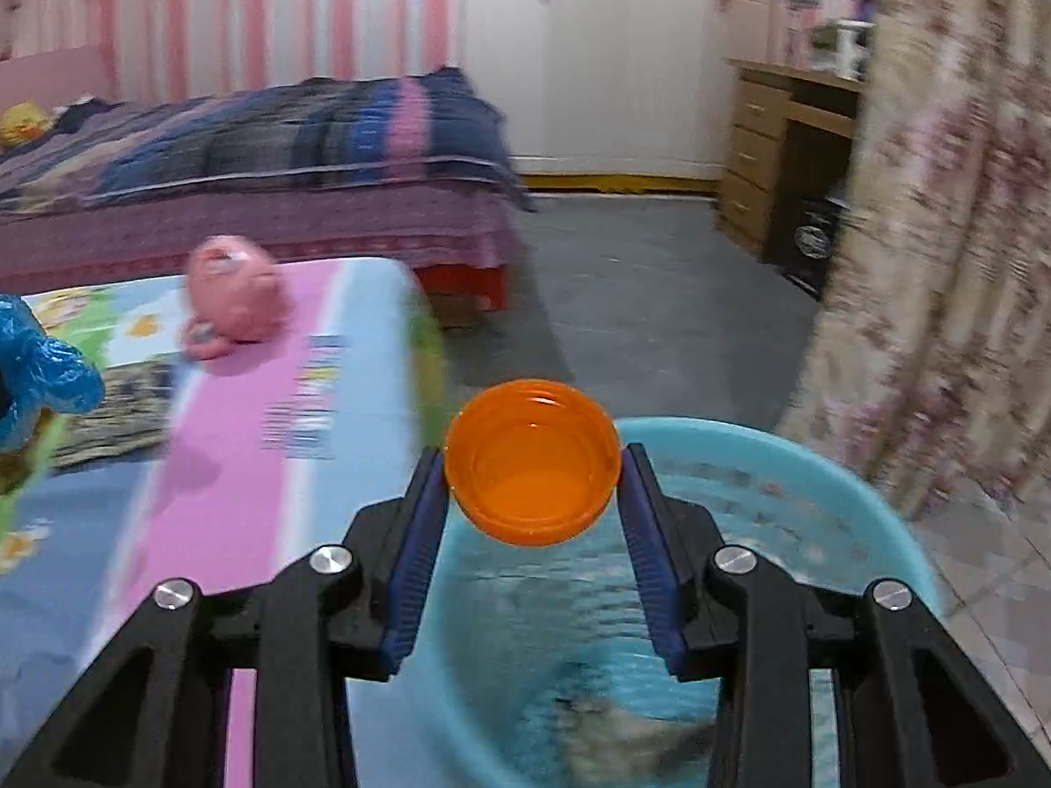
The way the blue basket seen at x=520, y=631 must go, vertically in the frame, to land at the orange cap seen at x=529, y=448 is up.
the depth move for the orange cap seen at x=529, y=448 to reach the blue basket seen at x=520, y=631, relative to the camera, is farther
